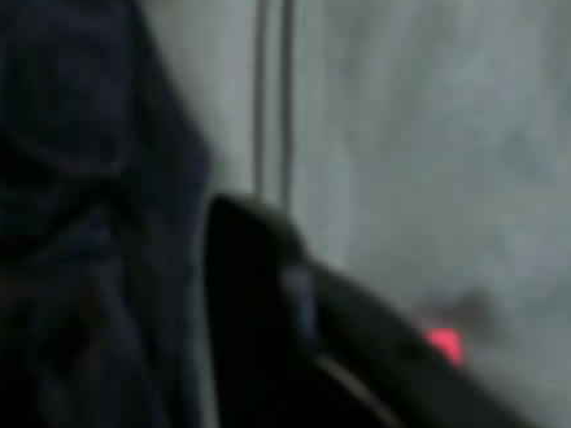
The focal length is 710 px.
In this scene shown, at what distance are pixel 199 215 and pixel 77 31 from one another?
5.0cm

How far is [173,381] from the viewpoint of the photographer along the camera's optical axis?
154 millimetres

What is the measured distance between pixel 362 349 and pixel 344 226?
97 mm

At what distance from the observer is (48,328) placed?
0.476 feet

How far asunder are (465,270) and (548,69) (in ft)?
0.173

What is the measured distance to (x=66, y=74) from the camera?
0.520 feet

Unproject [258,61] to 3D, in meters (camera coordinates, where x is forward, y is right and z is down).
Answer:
(0.179, -0.008, -0.036)

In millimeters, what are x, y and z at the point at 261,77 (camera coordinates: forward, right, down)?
(179, -7, -32)

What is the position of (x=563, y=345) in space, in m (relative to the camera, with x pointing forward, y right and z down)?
(0.186, 0.062, 0.032)

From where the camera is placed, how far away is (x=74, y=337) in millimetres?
146

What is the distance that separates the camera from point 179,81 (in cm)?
17.3

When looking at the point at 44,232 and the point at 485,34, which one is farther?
the point at 485,34

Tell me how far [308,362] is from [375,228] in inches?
3.79

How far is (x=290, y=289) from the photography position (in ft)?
0.286

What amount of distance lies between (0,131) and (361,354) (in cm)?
10.2

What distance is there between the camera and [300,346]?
0.281 ft

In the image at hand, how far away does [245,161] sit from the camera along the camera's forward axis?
0.174 m

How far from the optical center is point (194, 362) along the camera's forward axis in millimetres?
159

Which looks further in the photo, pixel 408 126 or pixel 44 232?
pixel 408 126

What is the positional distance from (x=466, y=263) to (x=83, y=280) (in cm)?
8.9
